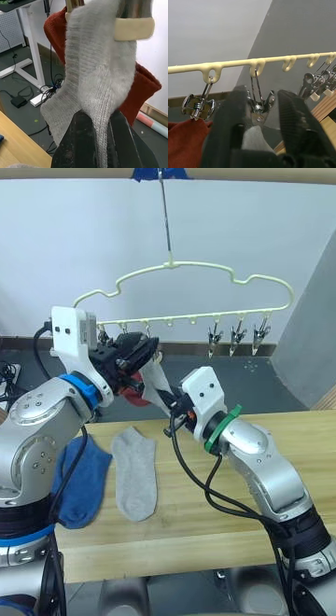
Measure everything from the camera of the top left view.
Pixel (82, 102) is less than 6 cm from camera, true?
no
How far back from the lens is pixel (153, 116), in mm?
1087 mm
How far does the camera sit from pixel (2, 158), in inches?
10 in
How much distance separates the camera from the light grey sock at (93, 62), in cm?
9 cm
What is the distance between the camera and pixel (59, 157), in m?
0.06 m
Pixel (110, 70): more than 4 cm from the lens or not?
yes
